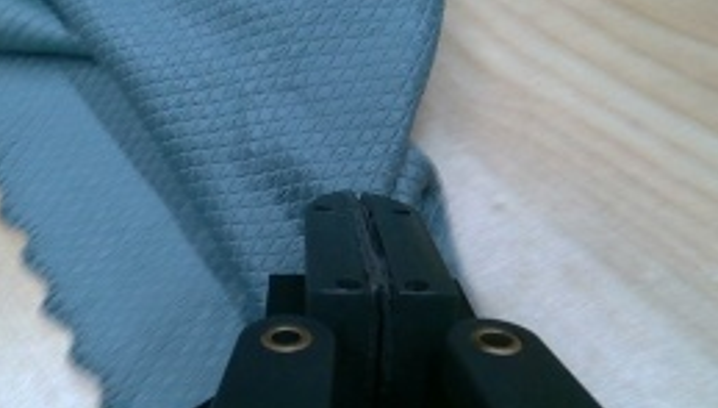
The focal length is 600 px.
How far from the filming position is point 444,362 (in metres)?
0.073

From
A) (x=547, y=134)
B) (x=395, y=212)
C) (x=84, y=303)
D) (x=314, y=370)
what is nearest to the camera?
(x=314, y=370)

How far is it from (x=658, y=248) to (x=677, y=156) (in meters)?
0.024

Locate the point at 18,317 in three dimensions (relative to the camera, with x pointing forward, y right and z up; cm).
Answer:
(12.0, -7.2, -2.4)

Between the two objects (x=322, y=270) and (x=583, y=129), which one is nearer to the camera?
(x=322, y=270)

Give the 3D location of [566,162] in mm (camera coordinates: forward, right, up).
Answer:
(140, 46, 9)

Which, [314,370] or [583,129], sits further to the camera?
[583,129]

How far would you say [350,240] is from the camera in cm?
9.0

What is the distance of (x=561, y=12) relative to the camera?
6.29 inches

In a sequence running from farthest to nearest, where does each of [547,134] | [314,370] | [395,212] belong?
[547,134] > [395,212] > [314,370]

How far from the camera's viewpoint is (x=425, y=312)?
0.255 ft

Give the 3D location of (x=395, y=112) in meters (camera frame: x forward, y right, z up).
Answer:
(0.115, 0.007, 0.017)

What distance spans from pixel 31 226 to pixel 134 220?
0.077 feet

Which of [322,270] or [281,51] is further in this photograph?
[281,51]

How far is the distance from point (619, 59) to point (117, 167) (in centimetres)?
12.3

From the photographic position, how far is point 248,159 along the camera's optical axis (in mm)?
112

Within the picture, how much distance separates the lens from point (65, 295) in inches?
4.81

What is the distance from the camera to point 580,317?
0.406 feet

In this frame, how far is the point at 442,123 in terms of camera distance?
144 millimetres

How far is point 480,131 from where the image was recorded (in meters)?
0.143

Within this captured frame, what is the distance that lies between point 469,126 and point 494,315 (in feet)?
0.148

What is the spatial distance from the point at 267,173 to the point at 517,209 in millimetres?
57

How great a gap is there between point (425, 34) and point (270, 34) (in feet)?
0.104
